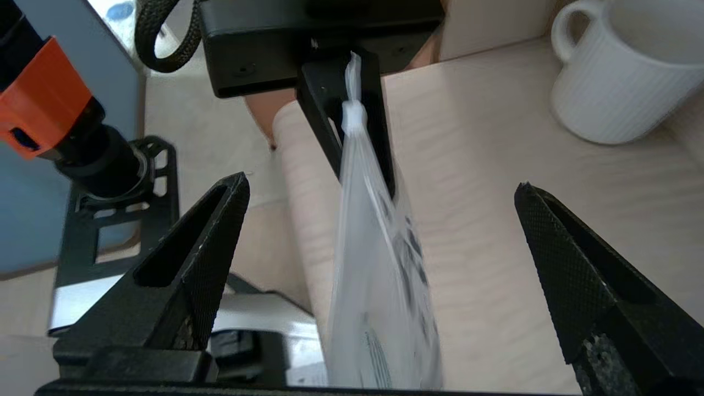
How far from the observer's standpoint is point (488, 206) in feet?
1.01

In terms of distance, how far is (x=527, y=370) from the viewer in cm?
24.4

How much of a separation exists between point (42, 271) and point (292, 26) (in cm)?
145.3

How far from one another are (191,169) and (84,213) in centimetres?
87.2

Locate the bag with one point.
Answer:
(379, 286)

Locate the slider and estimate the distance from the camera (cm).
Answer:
(353, 115), 13.9 cm

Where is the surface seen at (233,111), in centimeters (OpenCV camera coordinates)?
(-50.6, -36.2, 146.3)

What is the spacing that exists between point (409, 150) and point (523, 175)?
0.348 feet

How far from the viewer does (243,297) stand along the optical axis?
2.699 feet

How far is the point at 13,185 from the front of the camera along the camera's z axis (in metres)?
0.82

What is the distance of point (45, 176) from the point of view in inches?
33.97

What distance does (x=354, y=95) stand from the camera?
0.15 meters

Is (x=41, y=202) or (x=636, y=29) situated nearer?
(x=636, y=29)

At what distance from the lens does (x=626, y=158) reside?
1.054ft

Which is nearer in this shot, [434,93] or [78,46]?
[434,93]

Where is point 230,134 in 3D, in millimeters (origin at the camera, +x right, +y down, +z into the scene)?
(-499, -255, 1404)

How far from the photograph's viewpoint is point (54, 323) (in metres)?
0.43

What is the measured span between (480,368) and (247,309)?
661mm

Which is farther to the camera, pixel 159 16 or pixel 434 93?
pixel 434 93
